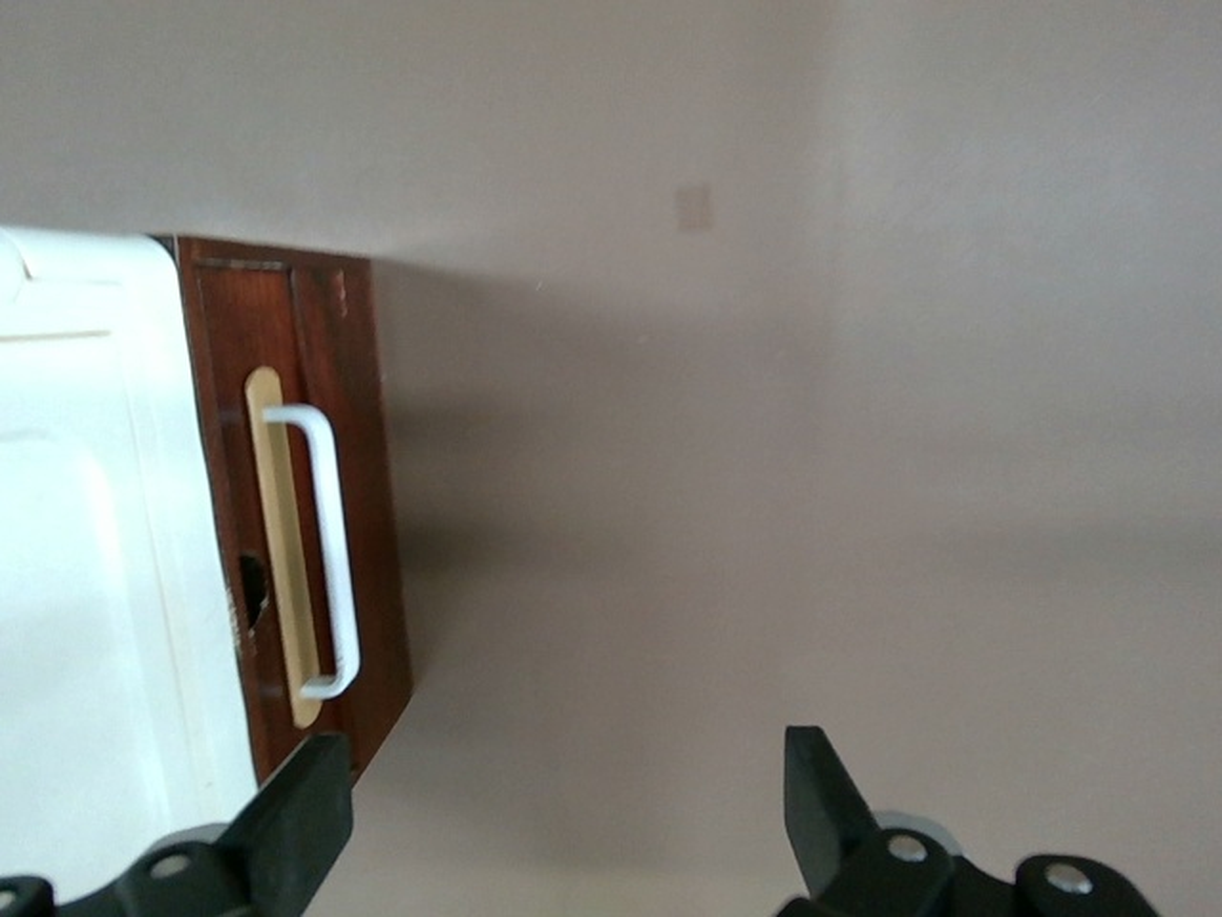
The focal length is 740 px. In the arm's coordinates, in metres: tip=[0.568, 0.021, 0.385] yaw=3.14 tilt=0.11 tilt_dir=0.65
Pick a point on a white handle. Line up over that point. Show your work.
White handle: pixel (308, 419)
Going straight down, the gripper lands at: (644, 416)
Error right in the image ~ -0.170 m
Error up in the image ~ 0.025 m
Image right, in the arm's axes = (cos(yaw), sin(yaw)) = (cos(3.14), sin(3.14)) = (-1.000, 0.002)
Image up, in the arm's axes = (-sin(yaw), cos(yaw)) = (-0.002, -1.000)
Move = error right * image right + error up * image up = -0.170 * (-1.000, 0.002) + 0.025 * (-0.002, -1.000) = (0.170, -0.025) m
New position = tip + move = (0.568, 0.021) + (0.170, -0.025) = (0.738, -0.004) m
Length of the move = sqrt(0.170**2 + (-0.025)**2) = 0.172 m
Lined up already (within 0.02 m)? 0.172 >= 0.02, so no
